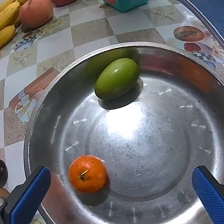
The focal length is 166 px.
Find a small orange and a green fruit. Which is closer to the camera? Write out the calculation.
Small orange: at (88, 174), depth ≈ 14.2 cm
Green fruit: at (116, 82), depth ≈ 17.3 cm
Compare the depths: 14.2 < 17.3
Closer to the camera: small orange
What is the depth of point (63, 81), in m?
0.182
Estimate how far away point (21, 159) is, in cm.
18.5
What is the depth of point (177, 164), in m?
0.163
